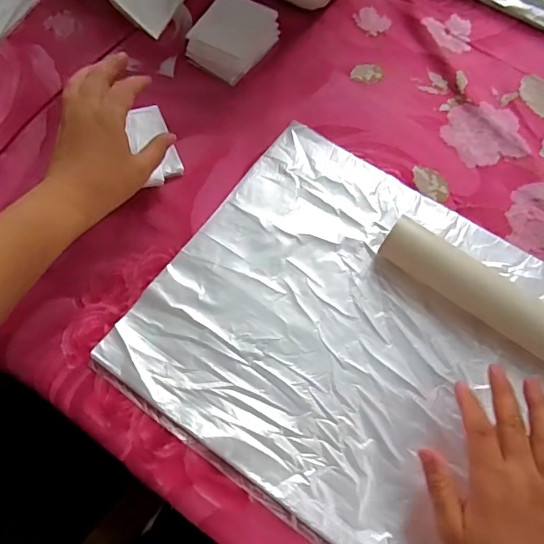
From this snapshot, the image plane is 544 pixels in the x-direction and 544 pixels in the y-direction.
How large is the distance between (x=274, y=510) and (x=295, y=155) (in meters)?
0.309

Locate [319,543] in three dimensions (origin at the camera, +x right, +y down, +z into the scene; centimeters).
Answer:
(3.4, 19.5, 32.2)

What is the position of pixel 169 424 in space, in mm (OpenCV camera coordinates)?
(-80, 120, 350)

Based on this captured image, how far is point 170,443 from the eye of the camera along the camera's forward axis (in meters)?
0.350

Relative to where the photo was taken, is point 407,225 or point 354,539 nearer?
point 354,539

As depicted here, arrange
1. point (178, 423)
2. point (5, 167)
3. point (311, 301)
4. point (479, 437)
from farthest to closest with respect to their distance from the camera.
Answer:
1. point (5, 167)
2. point (311, 301)
3. point (178, 423)
4. point (479, 437)

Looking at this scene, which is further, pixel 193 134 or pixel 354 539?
pixel 193 134

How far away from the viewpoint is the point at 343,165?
44.0cm

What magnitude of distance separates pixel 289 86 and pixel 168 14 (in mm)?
159

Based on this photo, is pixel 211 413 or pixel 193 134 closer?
pixel 211 413

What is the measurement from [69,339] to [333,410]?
226 mm

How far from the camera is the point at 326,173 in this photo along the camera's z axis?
0.434 meters

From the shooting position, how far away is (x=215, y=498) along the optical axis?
0.337 meters

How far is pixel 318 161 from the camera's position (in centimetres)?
43.9

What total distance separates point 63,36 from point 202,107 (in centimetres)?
18.5

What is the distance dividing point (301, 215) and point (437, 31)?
0.273 meters

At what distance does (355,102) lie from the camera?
1.542 feet

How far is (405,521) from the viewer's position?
32.9 cm

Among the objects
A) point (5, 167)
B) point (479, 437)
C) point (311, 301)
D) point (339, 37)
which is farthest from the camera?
point (339, 37)

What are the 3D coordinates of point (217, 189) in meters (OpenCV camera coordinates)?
(-0.052, -0.078, 0.427)

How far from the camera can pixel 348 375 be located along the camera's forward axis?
1.199 feet

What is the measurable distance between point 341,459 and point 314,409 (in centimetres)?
4.2

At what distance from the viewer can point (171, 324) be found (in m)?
0.381
